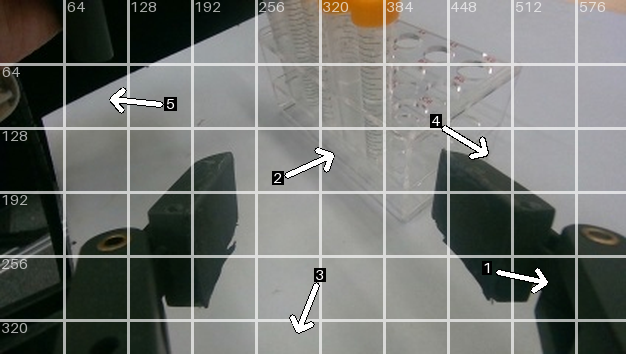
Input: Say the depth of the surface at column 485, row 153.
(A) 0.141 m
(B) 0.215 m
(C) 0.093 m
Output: B
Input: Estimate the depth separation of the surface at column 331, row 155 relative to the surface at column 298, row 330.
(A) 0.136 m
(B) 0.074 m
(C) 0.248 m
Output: B
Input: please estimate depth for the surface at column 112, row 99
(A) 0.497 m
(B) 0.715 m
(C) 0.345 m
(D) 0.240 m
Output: C
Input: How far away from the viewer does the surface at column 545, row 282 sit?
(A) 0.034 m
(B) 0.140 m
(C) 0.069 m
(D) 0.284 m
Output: C
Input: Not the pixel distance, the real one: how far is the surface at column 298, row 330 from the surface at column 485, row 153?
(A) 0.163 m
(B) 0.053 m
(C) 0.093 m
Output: A
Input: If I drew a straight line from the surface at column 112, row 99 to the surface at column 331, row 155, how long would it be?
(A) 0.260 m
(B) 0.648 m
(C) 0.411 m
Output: A
